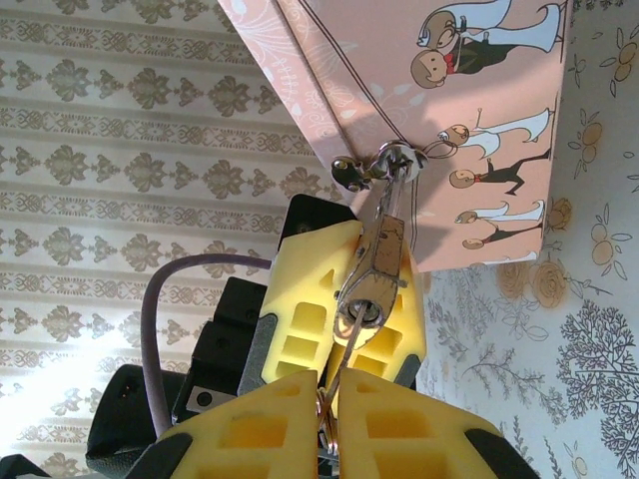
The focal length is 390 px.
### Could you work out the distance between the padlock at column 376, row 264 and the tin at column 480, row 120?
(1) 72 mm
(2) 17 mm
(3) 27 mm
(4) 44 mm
1

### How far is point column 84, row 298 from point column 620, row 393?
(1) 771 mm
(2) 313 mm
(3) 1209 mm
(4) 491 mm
1

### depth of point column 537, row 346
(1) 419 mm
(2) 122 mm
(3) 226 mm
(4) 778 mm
3

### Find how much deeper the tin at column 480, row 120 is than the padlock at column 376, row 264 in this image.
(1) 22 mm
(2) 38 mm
2

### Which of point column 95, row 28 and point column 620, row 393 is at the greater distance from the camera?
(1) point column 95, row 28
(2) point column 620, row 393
1

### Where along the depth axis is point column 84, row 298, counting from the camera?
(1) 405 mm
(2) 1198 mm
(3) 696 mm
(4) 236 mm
3

